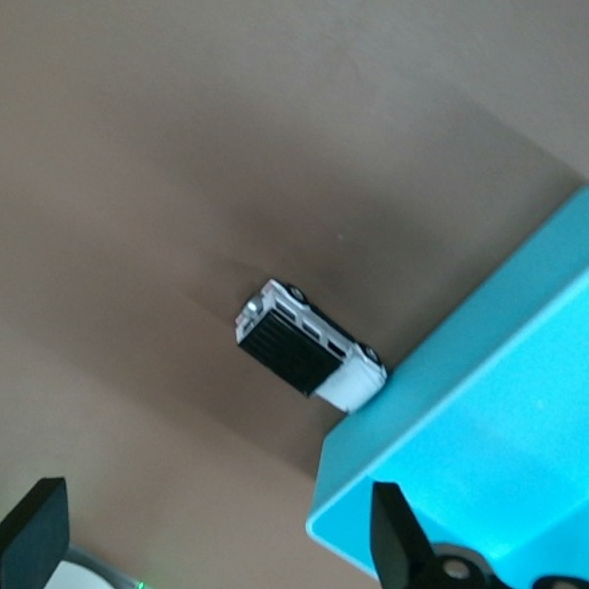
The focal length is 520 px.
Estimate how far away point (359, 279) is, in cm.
40.8
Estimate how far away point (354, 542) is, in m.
0.404
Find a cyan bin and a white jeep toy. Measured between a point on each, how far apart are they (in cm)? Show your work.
Cyan bin: at (548, 425), depth ≈ 43.4 cm
White jeep toy: at (309, 345), depth ≈ 38.0 cm
Offset in the image plane ≈ 22.0 cm
Depth offset = 43.4 − 38.0 = 5.4 cm
Straight-line distance = √(offset in the image plane² + depth offset²) = √(22.0² + 5.4²) = 22.7 cm
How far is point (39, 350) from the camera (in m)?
0.474
